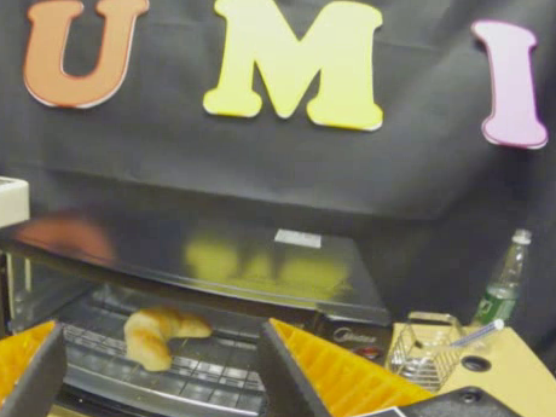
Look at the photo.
Query: does pixel 162,267 sit closer to the lens than pixel 330,218 does
Result: Yes
Query: Please report the distance between the lens and pixel 239,143.
Result: 0.768 m
Query: How much distance separates the camera from pixel 151,71?
Result: 0.759 m
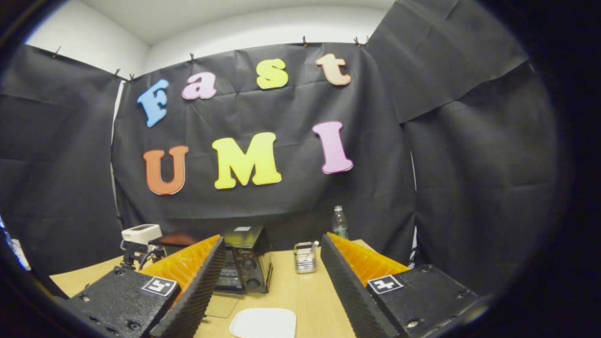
Query: Please report the distance between the lens and pixel 221,51.
Result: 1.168 m
Query: How much distance separates the camera from pixel 357,151?
Result: 0.983 m
